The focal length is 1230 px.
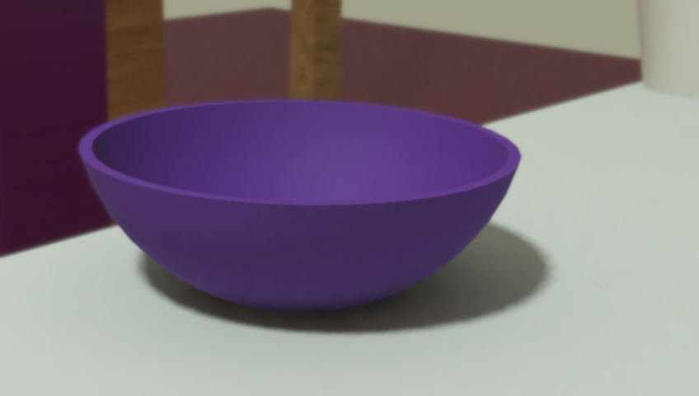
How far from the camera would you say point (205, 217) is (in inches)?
10.13

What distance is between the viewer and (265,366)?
0.850ft

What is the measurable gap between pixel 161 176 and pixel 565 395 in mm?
131

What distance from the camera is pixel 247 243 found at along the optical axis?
0.259 meters

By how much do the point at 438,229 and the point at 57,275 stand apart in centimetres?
10.3

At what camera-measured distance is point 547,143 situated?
46.5cm

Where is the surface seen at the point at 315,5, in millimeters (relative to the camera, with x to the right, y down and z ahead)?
(-76, -430, 2738)

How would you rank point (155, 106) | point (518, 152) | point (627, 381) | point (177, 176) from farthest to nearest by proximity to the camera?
point (155, 106), point (177, 176), point (518, 152), point (627, 381)

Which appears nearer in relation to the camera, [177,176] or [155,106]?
[177,176]

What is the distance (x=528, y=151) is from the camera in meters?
0.453

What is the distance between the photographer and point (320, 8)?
275.3 cm

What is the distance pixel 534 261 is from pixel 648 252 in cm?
3.5

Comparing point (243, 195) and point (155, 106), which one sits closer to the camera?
point (243, 195)

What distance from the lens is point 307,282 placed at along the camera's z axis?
26.7 cm

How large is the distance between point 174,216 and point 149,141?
0.072 metres

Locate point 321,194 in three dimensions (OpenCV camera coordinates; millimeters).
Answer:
(-8, -1, 346)

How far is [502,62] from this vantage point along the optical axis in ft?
16.935

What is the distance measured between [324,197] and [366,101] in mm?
3958

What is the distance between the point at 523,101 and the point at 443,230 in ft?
13.653

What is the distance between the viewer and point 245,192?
1.123ft

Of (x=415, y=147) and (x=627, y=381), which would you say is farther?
(x=415, y=147)

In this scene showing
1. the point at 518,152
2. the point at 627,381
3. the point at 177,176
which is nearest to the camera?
the point at 627,381

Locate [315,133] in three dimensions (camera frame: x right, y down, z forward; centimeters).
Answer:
(-1.0, -1.9, 35.2)
